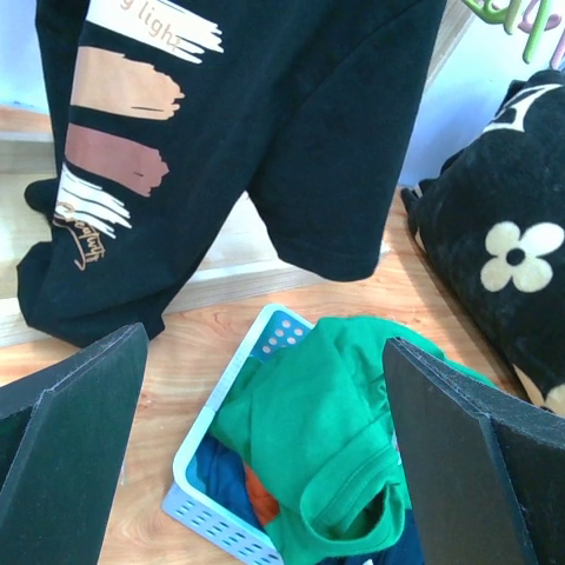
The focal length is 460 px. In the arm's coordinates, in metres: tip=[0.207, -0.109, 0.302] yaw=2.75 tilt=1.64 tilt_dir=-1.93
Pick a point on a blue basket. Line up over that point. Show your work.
Blue basket: pixel (278, 328)
Spot straight below the gripper: (103, 557)
Error right in the image ≈ 0.114 m
Error up in the image ≈ 0.212 m
Image right, in the arm's axes = (cos(yaw), sin(yaw)) = (cos(2.75), sin(2.75)) = (-0.924, 0.382)
Image up, in the arm's axes = (-sin(yaw), cos(yaw)) = (-0.382, -0.924)
Move = error right × image right + error up × image up = 0.114 × (-0.924, 0.382) + 0.212 × (-0.382, -0.924) = (-0.186, -0.152) m
Goal = tip + move = (0.207, -0.109) + (-0.186, -0.152) = (0.021, -0.261) m
Length of the move = √((-0.186)² + (-0.152)²) = 0.240 m
Already lined up (within 0.02 m)? 0.240 ≥ 0.02, so no
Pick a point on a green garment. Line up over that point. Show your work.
Green garment: pixel (304, 414)
Spot straight below the gripper: (103, 557)
Error right in the image ≈ 0.089 m
Error up in the image ≈ 0.063 m
Image right, in the arm's axes = (cos(yaw), sin(yaw)) = (cos(2.75), sin(2.75)) = (-0.924, 0.382)
Image up, in the arm's axes = (-sin(yaw), cos(yaw)) = (-0.382, -0.924)
Move = error right × image right + error up × image up = 0.089 × (-0.924, 0.382) + 0.063 × (-0.382, -0.924) = (-0.106, -0.024) m
Goal = tip + move = (0.207, -0.109) + (-0.106, -0.024) = (0.101, -0.133) m
Length of the move = √((-0.106)² + (-0.024)²) = 0.109 m
Already lined up (within 0.02 m)? 0.109 ≥ 0.02, so no
